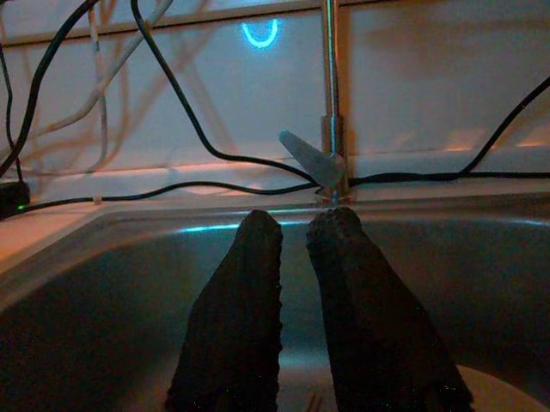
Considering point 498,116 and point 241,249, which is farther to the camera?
point 498,116

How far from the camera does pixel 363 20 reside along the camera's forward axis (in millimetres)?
352

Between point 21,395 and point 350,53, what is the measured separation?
1.323 feet

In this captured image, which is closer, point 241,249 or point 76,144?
point 241,249

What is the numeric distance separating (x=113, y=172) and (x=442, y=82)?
1.321 ft

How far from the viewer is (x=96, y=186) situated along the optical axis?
0.445 meters

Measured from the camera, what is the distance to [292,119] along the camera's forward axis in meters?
0.392

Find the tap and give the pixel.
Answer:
[331,128]

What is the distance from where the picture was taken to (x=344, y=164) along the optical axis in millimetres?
340

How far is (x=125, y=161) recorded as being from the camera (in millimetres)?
445

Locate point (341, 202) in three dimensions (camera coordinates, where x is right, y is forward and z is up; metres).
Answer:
(0.068, 0.351, 0.000)

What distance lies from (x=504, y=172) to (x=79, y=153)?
508 mm

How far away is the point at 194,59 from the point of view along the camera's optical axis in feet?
1.258

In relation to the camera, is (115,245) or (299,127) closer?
(115,245)

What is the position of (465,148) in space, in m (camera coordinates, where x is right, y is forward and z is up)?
(0.213, 0.385, 0.062)

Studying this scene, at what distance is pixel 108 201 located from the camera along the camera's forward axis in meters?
0.433

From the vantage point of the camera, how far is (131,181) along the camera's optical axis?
0.441m

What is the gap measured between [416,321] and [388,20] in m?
0.363
